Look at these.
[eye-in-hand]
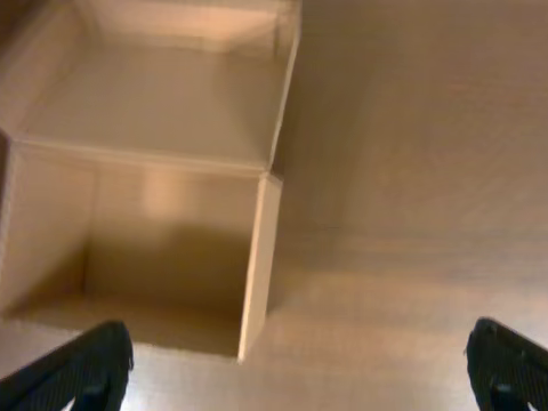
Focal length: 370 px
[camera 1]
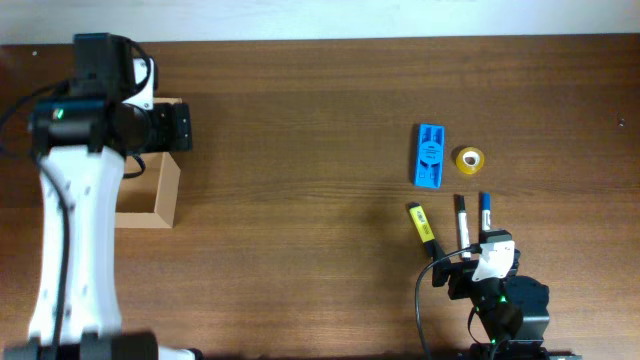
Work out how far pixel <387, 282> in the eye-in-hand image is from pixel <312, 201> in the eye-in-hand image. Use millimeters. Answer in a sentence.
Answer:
The vector from pixel <387, 282> in the eye-in-hand image to pixel <312, 201> in the eye-in-hand image has a length of 103 millimetres.
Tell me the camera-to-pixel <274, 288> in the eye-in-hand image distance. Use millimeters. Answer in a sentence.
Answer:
Pixel <274, 288> in the eye-in-hand image sits 355 millimetres from the camera.
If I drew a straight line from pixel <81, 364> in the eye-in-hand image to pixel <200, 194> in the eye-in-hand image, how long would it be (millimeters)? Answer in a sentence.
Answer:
Pixel <200, 194> in the eye-in-hand image lies at a distance from pixel <81, 364> in the eye-in-hand image of about 292 millimetres.
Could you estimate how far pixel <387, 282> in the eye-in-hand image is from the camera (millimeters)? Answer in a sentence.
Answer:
The camera is separated from pixel <387, 282> in the eye-in-hand image by 338 millimetres.
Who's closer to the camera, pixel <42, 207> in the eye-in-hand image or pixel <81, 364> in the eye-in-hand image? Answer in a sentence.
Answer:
When pixel <42, 207> in the eye-in-hand image and pixel <81, 364> in the eye-in-hand image are compared by distance to the camera, the closer is pixel <81, 364> in the eye-in-hand image.
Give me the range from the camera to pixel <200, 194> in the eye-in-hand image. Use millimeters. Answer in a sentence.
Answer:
Pixel <200, 194> in the eye-in-hand image sits 365 millimetres from the camera.
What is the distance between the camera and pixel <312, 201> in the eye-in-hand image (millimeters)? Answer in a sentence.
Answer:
Pixel <312, 201> in the eye-in-hand image lies at roughly 348 millimetres from the camera.
